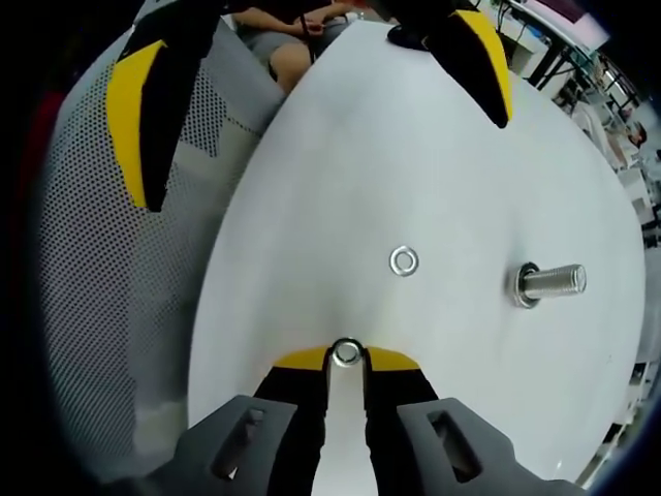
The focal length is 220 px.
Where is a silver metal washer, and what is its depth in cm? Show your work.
Location: (403, 252)
Edges: (404, 246), (404, 276)
Size in the image = 276 - 246 = 30 px
True size: about 2.0 cm
Distance = focal length * true size / size in the image = 220 * 2.0 / 30 = 14.7 cm
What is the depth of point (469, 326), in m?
0.128
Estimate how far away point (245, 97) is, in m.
0.144
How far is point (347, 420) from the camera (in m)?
0.118
